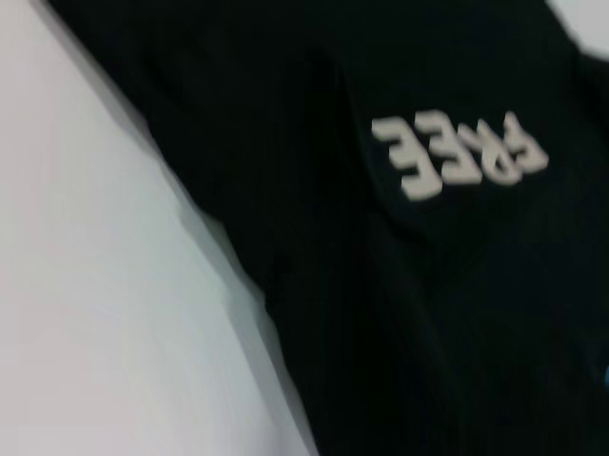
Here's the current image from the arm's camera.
### Please compute the straight-line distance between pixel (485, 197) and pixel (59, 425). Use meters. Just the number.
0.272

### Pixel (400, 266) or pixel (304, 50), which one's closer?
pixel (400, 266)

### Pixel (409, 106) — depth? Use meters. Just the number.
0.374

### need distance pixel (400, 266) to pixel (409, 106)
Use meters. Just the number.
0.146

### Guess how far pixel (532, 54) is from the lens. Use meters. Just the number.
0.490

### What depth would a depth sensor at the camera report for pixel (59, 425)? Use meters. Just the number.
0.194

